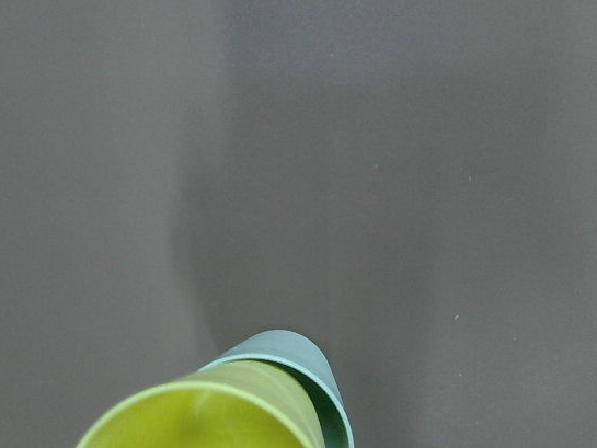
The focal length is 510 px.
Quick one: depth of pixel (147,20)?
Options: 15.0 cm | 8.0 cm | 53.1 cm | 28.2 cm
28.2 cm
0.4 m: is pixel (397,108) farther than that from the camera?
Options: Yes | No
No
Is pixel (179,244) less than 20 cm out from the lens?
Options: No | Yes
No
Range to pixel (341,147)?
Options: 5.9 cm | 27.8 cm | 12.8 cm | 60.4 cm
27.8 cm
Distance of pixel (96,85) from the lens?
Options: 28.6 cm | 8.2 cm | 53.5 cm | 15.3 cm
28.6 cm
